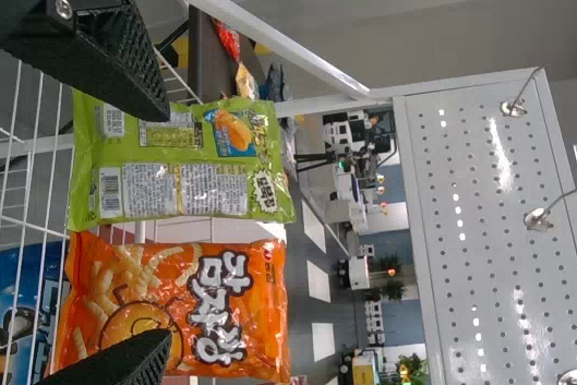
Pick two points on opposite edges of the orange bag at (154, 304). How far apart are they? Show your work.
Physical size ≈ 21.8 cm
Opposite edges: (67, 300), (286, 312)
Size in the image = √((286 − 67)² + (312 − 300)²) = 219 px
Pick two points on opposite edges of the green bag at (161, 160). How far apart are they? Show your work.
Physical size ≈ 22.7 cm
Opposite edges: (74, 160), (281, 160)
Size in the image = 281 − 74 = 207 px
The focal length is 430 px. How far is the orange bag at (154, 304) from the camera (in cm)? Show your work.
Distance = focal length × physical size / size in the image = 430 × 21.8 / 219 = 42.8 cm
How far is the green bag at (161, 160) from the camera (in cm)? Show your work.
Distance = focal length × physical size / size in the image = 430 × 22.7 / 207 = 47.2 cm
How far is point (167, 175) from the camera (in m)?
0.452
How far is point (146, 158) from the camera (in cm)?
44.4
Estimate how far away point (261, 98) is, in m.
1.748
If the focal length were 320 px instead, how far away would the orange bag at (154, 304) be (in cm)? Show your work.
Distance = focal length × physical size / size in the image = 320 × 21.8 / 219 = 31.9 cm
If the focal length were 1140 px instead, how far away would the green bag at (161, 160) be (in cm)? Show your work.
Distance = focal length × physical size / size in the image = 1140 × 22.7 / 207 = 125.0 cm
